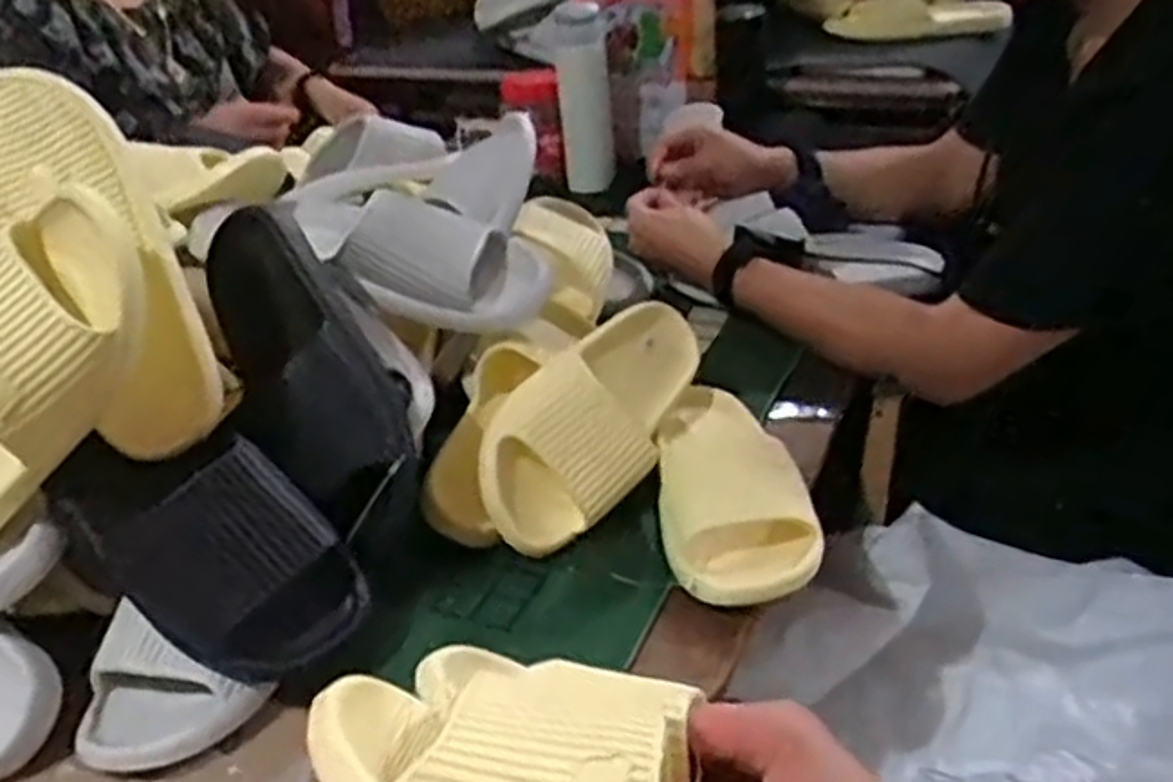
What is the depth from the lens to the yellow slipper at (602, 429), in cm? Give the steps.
Edges: (489, 521), (687, 323)
True span across the view ~ 21.0 cm
Apparent span = sqrt((687 - 489)**2 + (521 - 323)**2) = 280 px
Focal length ~ 1050 px
Distance = focal length * true span / apparent span = 1050 * 21.0 / 280 = 78.8 cm
